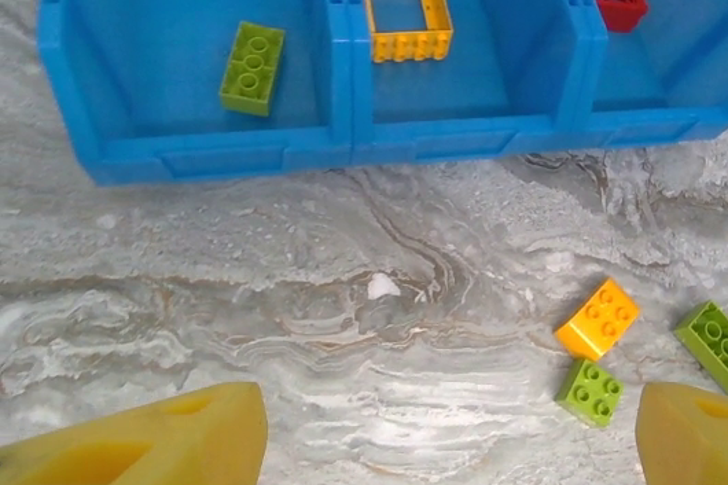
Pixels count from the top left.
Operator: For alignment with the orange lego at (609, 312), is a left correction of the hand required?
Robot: no
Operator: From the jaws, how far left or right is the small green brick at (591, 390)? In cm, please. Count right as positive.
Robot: +9.2
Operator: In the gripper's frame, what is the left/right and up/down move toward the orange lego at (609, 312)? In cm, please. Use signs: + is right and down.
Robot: [+11.1, +15.3]
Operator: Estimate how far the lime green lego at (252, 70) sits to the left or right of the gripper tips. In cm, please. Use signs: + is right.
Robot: -13.8
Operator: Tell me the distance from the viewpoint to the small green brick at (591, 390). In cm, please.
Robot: 34.9
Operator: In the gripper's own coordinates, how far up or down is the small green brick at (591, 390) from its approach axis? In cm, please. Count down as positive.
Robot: +18.5
